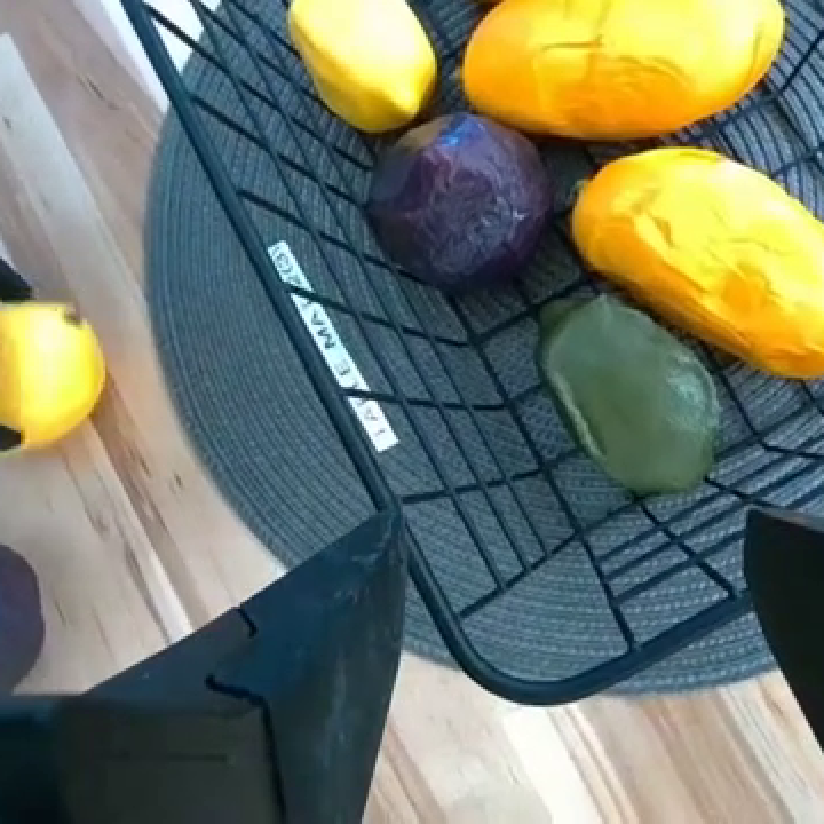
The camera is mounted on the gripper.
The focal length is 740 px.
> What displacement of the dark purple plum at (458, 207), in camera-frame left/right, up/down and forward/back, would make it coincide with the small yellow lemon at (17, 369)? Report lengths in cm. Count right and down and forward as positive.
-16.3, 5.4, 1.7
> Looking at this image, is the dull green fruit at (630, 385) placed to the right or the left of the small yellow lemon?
right
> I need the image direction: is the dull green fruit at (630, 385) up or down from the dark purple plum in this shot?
down
